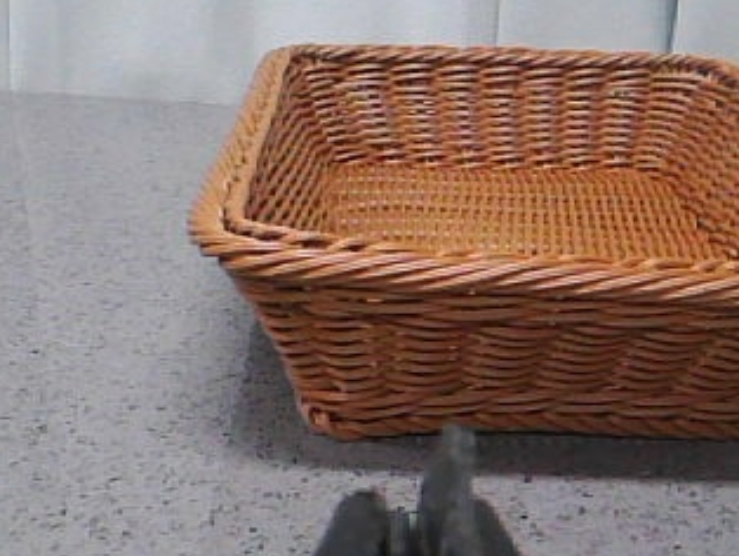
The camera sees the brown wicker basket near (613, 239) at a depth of 50 cm.
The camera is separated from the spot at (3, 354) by 39 cm.
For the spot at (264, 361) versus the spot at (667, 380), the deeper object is the spot at (264, 361).
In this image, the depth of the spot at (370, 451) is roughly 33 cm.
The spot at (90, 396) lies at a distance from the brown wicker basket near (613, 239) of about 24 cm.
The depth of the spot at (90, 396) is 36 cm.
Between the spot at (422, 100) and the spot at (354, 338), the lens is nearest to the spot at (354, 338).
